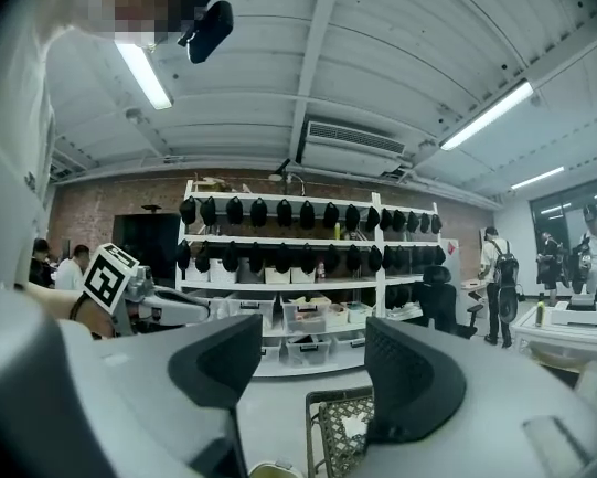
(1) Which is the closer of the two, the point at (x=345, y=184) or the point at (x=195, y=262)?
Solution: the point at (x=195, y=262)
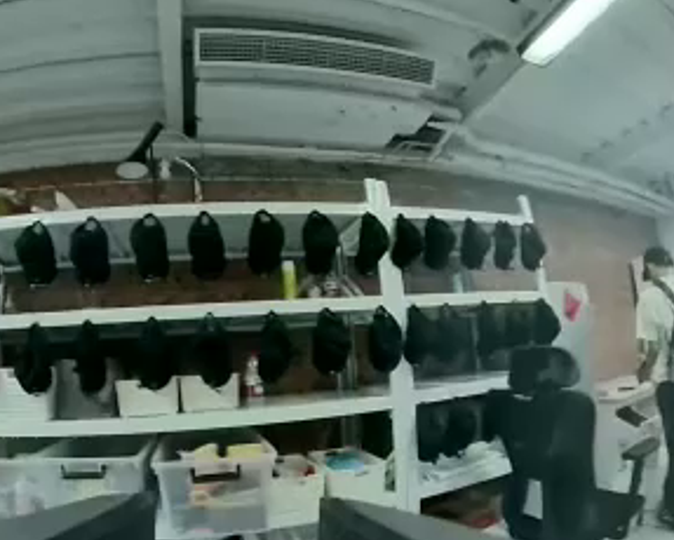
(2) Which is the closer of the two, the point at (x=346, y=299) or the point at (x=158, y=88)?
Solution: the point at (x=346, y=299)
